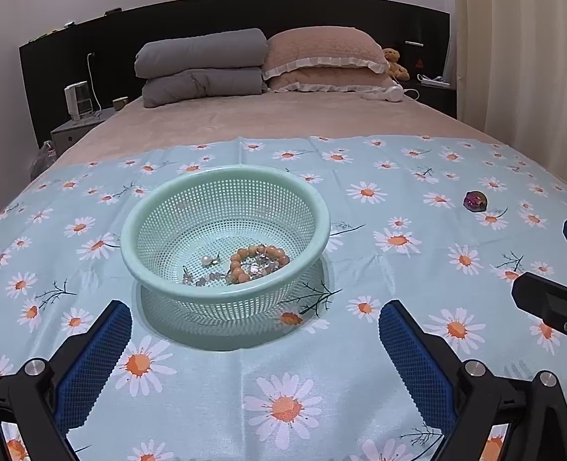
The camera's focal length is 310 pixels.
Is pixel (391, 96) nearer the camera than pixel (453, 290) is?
No
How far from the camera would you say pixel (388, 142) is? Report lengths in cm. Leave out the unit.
70.8
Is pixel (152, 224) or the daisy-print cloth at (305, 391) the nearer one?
daisy-print cloth at (305, 391)
